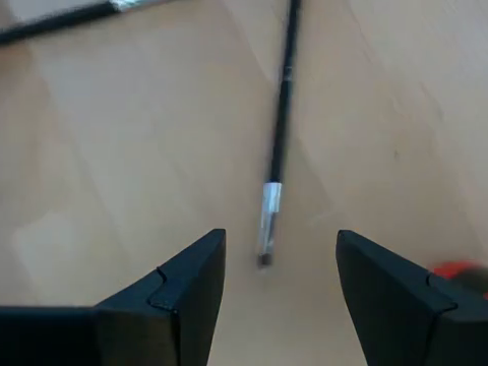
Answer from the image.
Side offset from my fingertips to the red-and-black paint bottle located at (480,285) in cm? Return JSON. Positive means right.
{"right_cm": 6.6}
Robot, how far forward along the gripper's axis is the thin dark paintbrush located at (277,153) from your fingertips in cm? Return JSON.
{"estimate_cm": 4.0}
Guess how far the red-and-black paint bottle located at (480,285) is from the lens. In cm, please. Return JSON.
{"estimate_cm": 10.7}
In the wrist image, what vertical offset does the red-and-black paint bottle located at (480,285) have from the end effector's pointing axis in cm? Return JSON. Positive means up.
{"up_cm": -1.2}
gripper cam: up or down to line up with the thin dark paintbrush located at (277,153)? Return JSON.
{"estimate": "up"}
